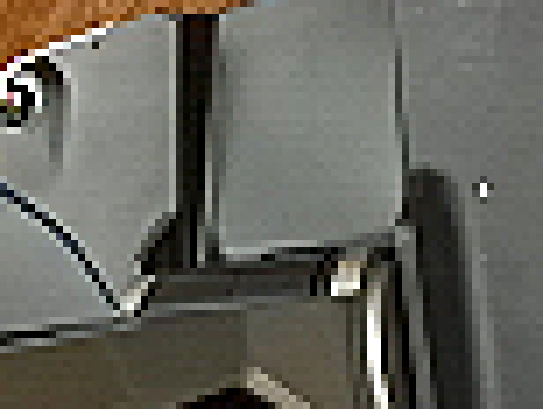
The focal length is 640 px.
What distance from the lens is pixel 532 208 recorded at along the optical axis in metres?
0.383

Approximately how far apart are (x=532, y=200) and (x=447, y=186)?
0.177 feet

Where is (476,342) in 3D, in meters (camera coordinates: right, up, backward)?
(0.125, -0.084, -0.376)

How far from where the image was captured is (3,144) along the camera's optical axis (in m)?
0.632

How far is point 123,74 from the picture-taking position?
58.3 cm

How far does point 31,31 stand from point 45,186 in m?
0.488

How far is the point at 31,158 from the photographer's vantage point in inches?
24.09

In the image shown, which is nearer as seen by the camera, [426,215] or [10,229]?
[426,215]

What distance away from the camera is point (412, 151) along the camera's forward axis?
0.424m

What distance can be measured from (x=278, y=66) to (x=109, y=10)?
47.2cm

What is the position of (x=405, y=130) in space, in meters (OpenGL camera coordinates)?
(0.093, 0.051, -0.433)

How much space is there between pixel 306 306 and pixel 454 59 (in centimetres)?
21.4

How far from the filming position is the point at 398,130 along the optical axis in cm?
46.0

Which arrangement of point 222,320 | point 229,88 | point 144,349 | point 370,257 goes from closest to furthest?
point 144,349
point 222,320
point 370,257
point 229,88

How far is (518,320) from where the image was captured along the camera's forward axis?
14.56 inches

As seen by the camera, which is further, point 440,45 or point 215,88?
point 215,88

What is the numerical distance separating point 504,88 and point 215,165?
0.250 metres

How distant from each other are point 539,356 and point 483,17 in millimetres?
227

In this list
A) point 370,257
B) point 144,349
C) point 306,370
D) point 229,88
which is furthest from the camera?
point 229,88

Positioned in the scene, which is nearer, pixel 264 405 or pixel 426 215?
pixel 264 405

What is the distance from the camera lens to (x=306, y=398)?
11.50 inches

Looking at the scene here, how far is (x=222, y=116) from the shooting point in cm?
56.1

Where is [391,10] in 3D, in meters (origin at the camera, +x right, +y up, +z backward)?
(0.088, 0.142, -0.460)
